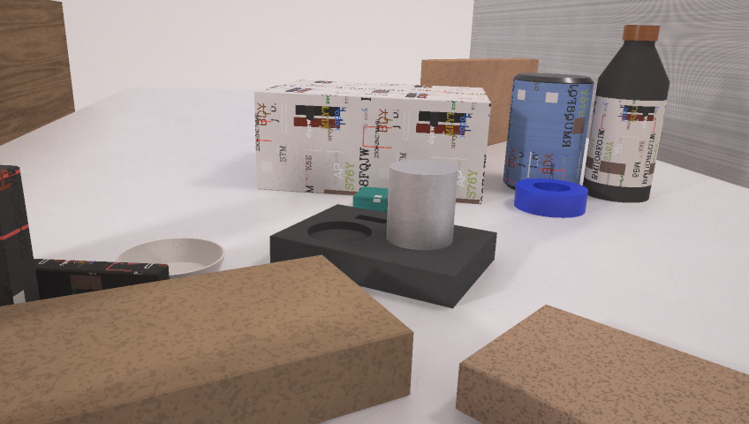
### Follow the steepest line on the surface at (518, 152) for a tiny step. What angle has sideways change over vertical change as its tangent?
~0 degrees

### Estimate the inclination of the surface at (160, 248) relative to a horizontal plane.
~70 degrees

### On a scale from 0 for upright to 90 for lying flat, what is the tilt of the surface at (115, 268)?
~88 degrees

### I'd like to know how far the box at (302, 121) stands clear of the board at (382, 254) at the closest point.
~3.7 inches

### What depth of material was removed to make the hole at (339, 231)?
~0.2 inches

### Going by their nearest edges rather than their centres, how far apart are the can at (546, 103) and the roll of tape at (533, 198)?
~0.3 inches

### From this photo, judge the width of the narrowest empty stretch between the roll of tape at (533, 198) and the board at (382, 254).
~4.7 inches

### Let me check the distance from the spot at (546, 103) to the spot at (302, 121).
~8.7 inches

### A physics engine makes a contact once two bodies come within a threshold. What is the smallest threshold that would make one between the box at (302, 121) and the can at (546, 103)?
~1.0 inches

